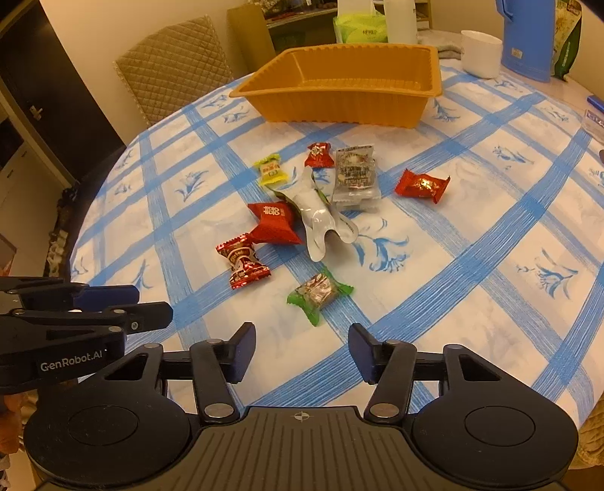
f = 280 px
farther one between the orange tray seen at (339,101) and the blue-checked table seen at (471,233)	orange tray
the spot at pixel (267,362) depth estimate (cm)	20.1
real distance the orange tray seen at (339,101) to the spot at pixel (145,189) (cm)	30.5
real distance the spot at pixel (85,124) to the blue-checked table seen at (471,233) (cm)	312.9
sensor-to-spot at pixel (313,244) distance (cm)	22.4
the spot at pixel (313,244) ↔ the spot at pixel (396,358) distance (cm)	15.0
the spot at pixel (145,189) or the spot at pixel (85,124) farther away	spot at pixel (85,124)
